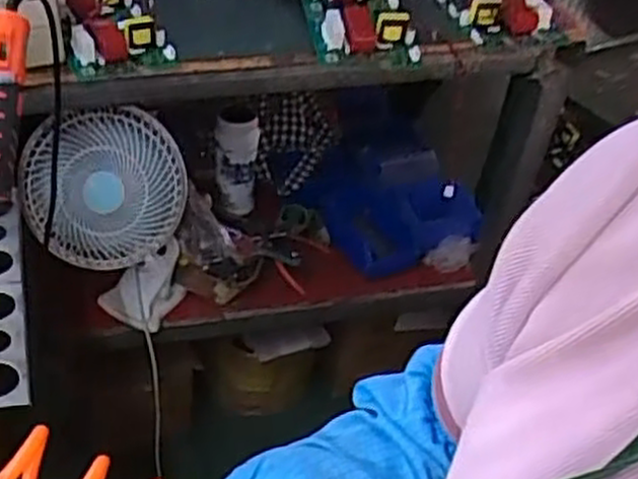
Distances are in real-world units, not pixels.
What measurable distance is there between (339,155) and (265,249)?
0.242 metres

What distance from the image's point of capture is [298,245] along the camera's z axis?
1.266m

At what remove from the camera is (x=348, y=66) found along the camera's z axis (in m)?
0.983

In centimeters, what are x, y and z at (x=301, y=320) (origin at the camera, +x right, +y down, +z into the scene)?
(-2.8, 12.7, 127.0)

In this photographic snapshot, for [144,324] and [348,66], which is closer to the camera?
[348,66]

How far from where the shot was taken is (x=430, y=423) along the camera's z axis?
15.79 inches

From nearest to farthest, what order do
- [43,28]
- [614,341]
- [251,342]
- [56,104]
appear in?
1. [614,341]
2. [43,28]
3. [56,104]
4. [251,342]

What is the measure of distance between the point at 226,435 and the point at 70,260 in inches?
22.47

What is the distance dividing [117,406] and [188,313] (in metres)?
0.228

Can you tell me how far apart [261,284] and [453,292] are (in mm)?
317

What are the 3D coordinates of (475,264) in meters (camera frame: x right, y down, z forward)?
(0.237, 0.042, 1.296)

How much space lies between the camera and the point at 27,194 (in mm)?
983

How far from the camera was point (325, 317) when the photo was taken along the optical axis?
1.273 metres

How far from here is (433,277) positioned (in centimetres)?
130.6

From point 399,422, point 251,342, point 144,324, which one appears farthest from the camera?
point 251,342

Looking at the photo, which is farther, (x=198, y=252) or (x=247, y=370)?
(x=247, y=370)

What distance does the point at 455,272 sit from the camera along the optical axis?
4.286 feet

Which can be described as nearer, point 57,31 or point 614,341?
point 614,341

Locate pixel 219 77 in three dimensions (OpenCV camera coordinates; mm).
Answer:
(-117, -185, 950)

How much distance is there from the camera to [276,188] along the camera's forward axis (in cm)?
133.4

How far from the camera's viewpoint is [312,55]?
0.974 m

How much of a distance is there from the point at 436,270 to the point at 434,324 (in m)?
0.146

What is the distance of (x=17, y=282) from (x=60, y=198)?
0.299m
